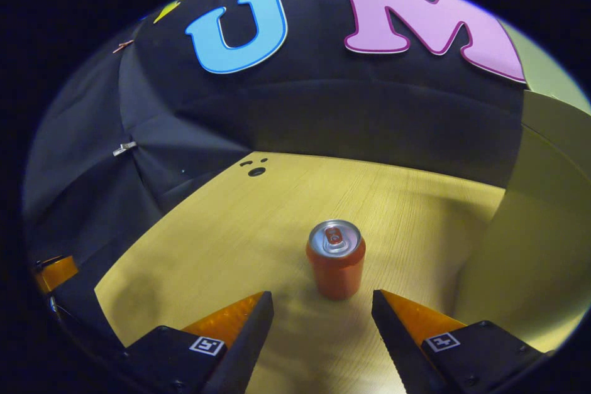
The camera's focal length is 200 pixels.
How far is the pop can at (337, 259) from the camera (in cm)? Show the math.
Physical size ≈ 5.6 cm
Opposite edges: (307, 255), (363, 264)
Apparent size = √((363 - 307)² + (264 - 255)²) = 57 px
Depth = focal length · physical size / apparent size = 200 · 5.6 / 57 = 19.6 cm
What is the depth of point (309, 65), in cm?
30.9
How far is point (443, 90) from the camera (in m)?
0.25
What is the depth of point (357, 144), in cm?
48.2
